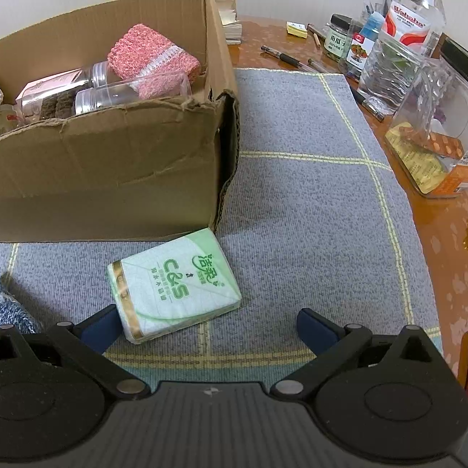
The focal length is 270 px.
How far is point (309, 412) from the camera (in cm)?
4.6
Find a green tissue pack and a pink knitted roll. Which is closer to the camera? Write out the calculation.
Green tissue pack: at (180, 283), depth ≈ 13.7 cm
Pink knitted roll: at (143, 52), depth ≈ 19.9 cm
Compare the depths: 13.7 < 19.9
Closer to the camera: green tissue pack
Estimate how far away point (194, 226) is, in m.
0.154
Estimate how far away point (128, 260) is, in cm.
14.2
